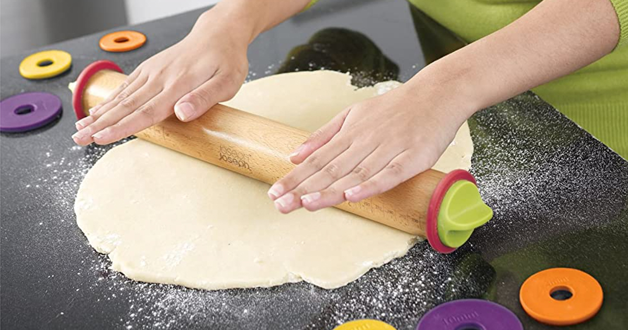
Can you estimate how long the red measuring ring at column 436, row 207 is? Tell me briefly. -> Estimated 5.9 centimeters.
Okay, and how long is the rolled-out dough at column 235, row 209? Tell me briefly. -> 31.2 centimeters.
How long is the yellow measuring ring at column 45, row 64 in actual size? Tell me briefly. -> Best guess, 5.5 centimeters.
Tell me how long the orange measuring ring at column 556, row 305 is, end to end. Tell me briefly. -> Probably 5.9 centimeters.
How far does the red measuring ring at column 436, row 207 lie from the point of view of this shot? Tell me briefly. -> About 81.6 centimeters.
